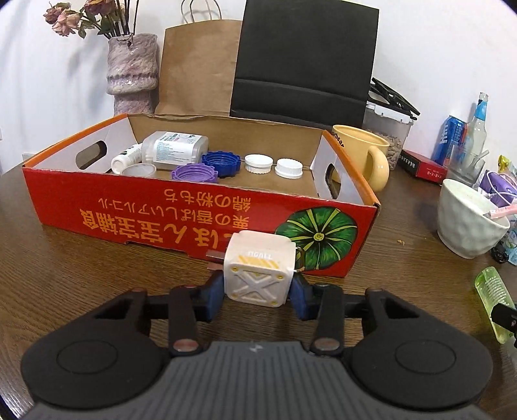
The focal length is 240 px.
| breadth of the blue lid at (226,163) (cm) | 4.5 |
| estimated depth of the small white bottle at (165,149) (cm) | 29.0 |
| the cardboard box at (191,217) or the blue lid at (226,163) nearer camera | cardboard box |
